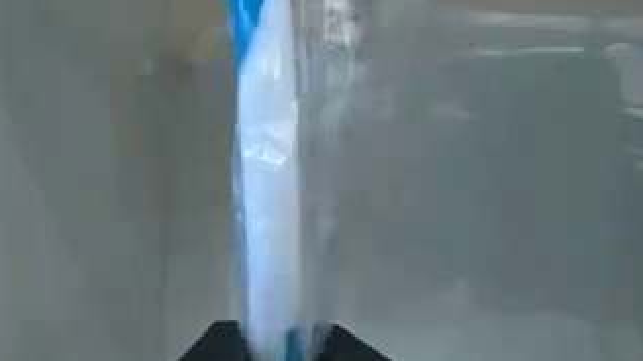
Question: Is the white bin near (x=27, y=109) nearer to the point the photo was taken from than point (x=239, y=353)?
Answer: no

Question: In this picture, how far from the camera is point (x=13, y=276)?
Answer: 12.0 cm

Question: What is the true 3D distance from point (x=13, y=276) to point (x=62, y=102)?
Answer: 3.7 cm

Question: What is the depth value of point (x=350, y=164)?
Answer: 16.3 cm

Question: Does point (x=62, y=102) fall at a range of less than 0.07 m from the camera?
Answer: no

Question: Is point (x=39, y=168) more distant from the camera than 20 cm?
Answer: no

